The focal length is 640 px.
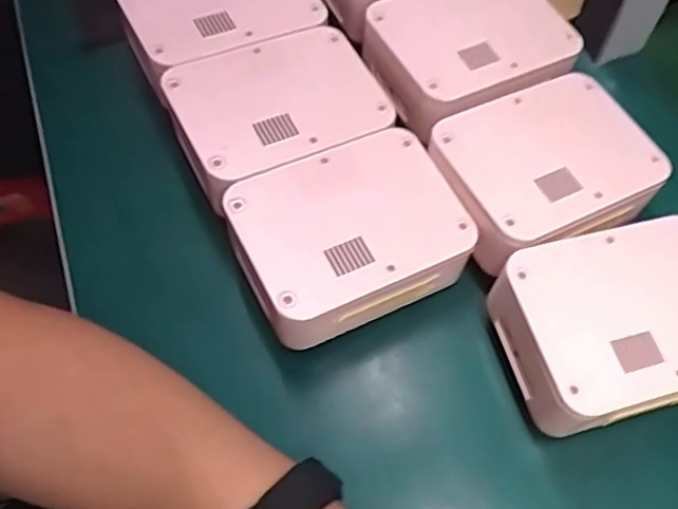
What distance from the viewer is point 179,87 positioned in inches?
16.57

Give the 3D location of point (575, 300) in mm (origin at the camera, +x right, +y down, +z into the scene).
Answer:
(126, 24, 334)

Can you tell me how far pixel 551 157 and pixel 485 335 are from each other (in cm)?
11.6

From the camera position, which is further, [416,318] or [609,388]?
[416,318]

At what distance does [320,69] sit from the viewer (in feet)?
1.419

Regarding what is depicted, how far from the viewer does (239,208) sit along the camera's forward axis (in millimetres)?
380

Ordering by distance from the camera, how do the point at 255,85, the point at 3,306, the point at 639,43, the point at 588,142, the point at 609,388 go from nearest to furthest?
the point at 609,388 < the point at 3,306 < the point at 588,142 < the point at 255,85 < the point at 639,43

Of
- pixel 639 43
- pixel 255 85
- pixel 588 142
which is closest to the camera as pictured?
pixel 588 142

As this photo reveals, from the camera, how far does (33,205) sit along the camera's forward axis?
2.653ft

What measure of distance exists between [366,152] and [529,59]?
0.130 meters

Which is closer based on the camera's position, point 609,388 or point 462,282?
point 609,388

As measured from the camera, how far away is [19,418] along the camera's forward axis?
1.004ft

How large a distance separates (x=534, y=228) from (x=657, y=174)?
0.299ft

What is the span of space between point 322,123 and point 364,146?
3.0 centimetres

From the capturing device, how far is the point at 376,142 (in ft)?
1.333

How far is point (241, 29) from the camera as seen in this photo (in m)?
0.446

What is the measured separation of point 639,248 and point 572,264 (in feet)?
0.144

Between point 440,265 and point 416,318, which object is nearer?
point 440,265

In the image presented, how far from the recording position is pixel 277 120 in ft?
1.346

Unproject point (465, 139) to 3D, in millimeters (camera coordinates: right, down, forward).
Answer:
(77, -70, 393)

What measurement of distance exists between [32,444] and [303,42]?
29.7cm

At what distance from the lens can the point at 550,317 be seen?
0.330m

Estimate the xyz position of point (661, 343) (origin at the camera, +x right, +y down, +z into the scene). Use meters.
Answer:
(0.170, 0.047, 0.326)
